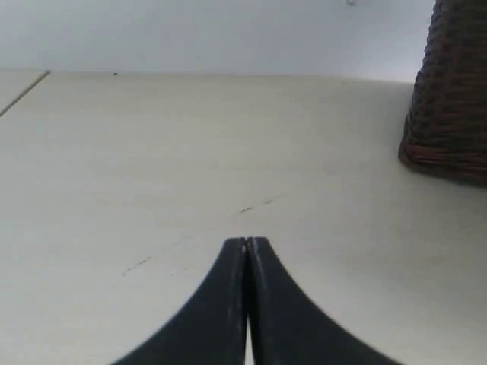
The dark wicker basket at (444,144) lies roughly 38.6 cm from the fingertips.
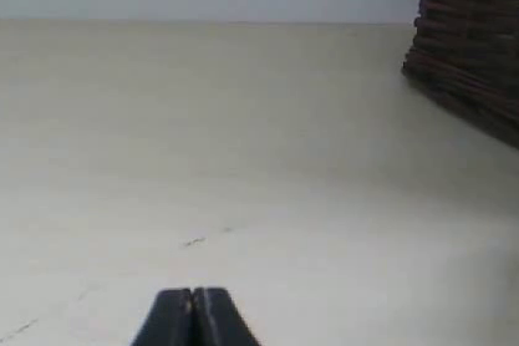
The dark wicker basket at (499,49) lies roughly 43.3 cm from the fingertips.
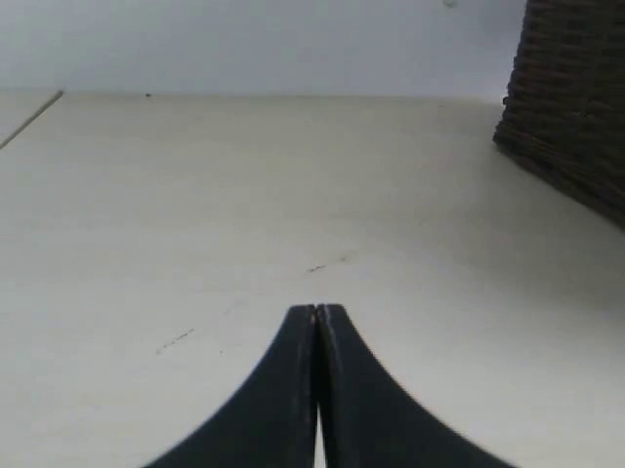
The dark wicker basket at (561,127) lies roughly 42.3 cm from the fingertips.
